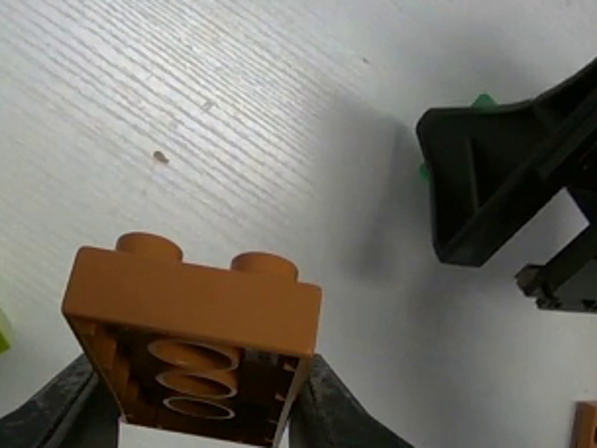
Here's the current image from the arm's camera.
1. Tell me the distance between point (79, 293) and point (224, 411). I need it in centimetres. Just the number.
5.0
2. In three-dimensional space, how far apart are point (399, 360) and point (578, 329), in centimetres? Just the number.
10.0
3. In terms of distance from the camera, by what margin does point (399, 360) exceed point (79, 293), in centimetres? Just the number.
27.7
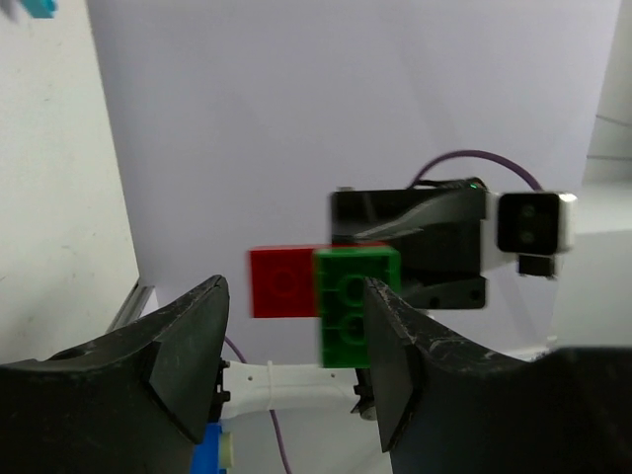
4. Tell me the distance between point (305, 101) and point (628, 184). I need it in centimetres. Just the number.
110.3
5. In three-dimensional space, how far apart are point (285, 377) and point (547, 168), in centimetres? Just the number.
68.1
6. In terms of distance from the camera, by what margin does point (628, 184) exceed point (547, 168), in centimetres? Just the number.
38.0
